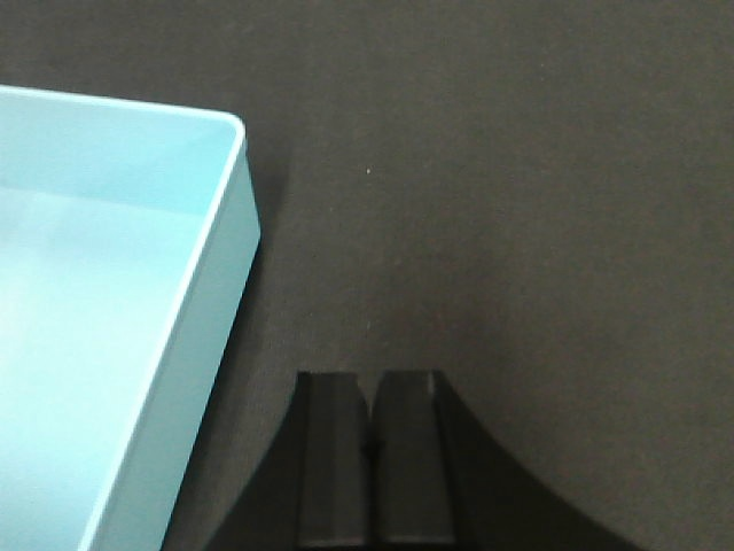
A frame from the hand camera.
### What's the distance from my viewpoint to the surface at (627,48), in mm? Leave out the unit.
473

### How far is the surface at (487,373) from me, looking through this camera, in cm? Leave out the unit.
35.6

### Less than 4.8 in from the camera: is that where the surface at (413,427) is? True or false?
true

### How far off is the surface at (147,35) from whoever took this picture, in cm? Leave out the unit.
50.6

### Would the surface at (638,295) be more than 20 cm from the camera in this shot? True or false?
true

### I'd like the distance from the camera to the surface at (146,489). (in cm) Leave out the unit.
28.0

